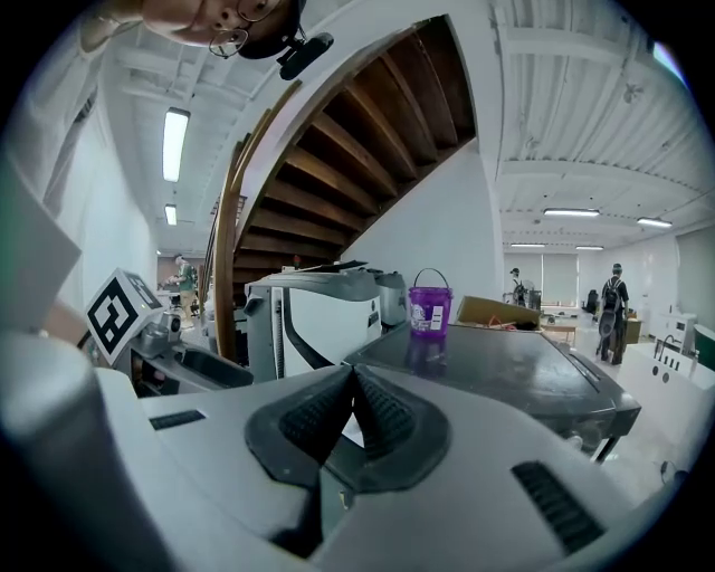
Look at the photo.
straight-line distance the surface at <206, 228> to the surface at <202, 317>: 3.2 metres
the surface at <206, 228> behind the surface at <202, 317> (depth): 1.7 metres
the purple bucket at pixel <429, 304>–the surface at <301, 258> distance: 1.6 metres
measured distance the surface at <455, 210> to the surface at <212, 198>: 3.5 metres
